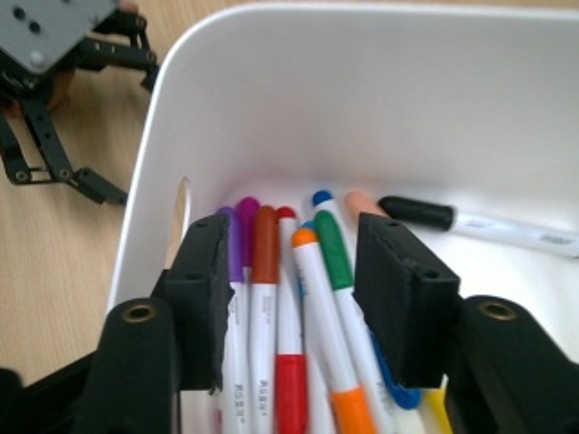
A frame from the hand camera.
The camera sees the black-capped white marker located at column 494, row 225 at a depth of 0.257 meters.
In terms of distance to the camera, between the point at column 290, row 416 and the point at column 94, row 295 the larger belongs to the point at column 94, row 295.
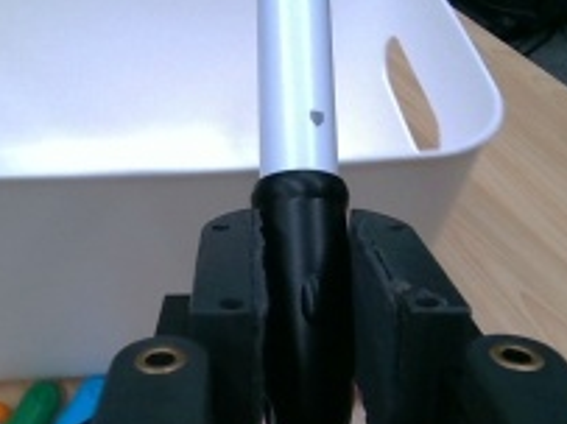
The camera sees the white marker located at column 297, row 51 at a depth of 0.100 meters.
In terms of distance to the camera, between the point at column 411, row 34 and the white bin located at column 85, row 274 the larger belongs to the point at column 411, row 34.
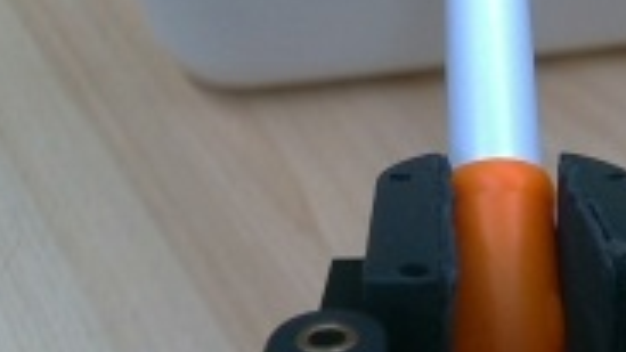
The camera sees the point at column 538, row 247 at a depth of 0.090 meters.
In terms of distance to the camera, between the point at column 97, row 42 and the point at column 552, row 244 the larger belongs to the point at column 97, row 42.
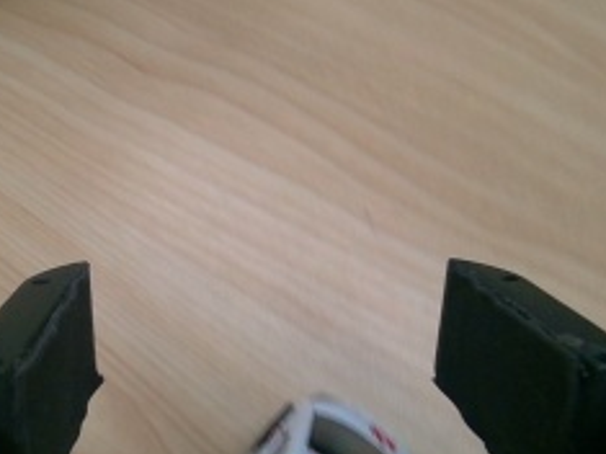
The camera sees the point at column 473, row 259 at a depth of 0.192 meters.
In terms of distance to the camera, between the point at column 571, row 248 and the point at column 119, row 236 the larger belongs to the point at column 571, row 248.
